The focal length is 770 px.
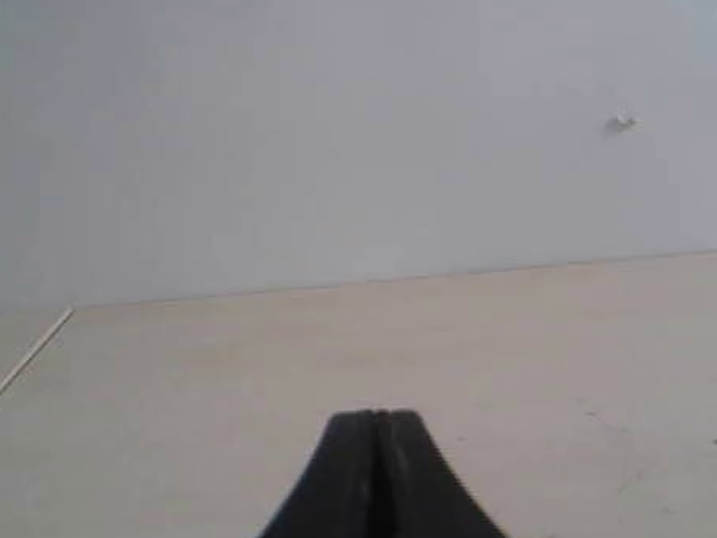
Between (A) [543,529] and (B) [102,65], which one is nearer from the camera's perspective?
(A) [543,529]

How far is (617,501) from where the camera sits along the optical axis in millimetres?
418

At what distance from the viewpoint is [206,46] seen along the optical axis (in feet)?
2.020

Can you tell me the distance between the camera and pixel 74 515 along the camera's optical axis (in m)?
0.464

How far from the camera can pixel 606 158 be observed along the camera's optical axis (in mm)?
650

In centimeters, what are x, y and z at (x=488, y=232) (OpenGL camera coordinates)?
(11.6, 3.3, -68.7)

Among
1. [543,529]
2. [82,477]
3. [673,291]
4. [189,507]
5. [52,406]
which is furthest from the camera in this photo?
[673,291]

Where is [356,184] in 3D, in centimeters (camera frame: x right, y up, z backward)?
(-0.2, 7.3, -66.9)

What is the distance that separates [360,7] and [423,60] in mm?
65

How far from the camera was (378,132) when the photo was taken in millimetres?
646

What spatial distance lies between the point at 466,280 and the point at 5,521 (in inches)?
16.03

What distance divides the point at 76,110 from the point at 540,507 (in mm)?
478

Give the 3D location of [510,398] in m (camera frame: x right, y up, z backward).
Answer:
(0.101, -0.087, -0.517)

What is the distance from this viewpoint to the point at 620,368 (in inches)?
21.01

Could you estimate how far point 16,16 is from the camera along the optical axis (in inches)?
24.06

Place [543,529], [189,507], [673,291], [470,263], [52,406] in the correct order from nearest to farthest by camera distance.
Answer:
[543,529] → [189,507] → [52,406] → [673,291] → [470,263]

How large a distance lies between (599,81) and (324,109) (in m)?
0.222

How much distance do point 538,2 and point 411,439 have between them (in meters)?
0.552

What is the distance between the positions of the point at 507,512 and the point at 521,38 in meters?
0.365

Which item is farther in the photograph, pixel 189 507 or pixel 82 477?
pixel 82 477

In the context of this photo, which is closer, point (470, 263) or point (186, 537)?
point (186, 537)

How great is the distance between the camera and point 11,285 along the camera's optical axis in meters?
0.736

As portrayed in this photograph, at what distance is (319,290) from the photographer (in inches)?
28.31
